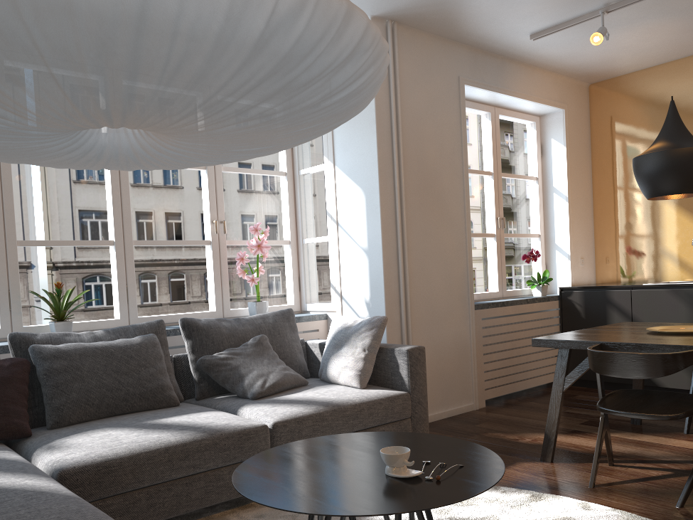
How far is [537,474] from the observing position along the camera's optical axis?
3.18 m

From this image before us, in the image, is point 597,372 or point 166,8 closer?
point 166,8

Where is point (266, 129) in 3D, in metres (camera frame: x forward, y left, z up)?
(1.64, 0.21, 0.33)

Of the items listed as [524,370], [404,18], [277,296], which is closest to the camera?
[404,18]

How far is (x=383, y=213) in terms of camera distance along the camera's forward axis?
4271mm

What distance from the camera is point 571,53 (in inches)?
206

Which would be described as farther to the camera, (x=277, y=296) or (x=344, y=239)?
(x=277, y=296)

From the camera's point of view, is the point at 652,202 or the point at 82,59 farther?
the point at 652,202

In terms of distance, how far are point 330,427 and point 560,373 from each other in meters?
1.30

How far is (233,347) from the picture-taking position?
3.73 meters

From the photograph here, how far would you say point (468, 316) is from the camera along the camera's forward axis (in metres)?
4.80

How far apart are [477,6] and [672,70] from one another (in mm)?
2377

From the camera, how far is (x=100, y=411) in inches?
119

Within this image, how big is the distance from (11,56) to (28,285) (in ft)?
185

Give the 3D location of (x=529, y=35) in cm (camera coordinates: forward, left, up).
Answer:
(478, -136, 165)

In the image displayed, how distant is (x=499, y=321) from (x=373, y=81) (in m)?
3.71

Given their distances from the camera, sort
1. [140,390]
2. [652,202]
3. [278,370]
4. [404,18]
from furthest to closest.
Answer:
[652,202] → [404,18] → [278,370] → [140,390]

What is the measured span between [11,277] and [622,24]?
4.44 meters

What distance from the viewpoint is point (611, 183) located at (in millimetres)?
5975

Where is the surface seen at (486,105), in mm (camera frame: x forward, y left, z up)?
(5462, -1192, 1308)

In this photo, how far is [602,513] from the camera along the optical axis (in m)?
2.61

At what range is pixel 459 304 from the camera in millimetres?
4740

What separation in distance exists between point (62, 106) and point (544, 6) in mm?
3771
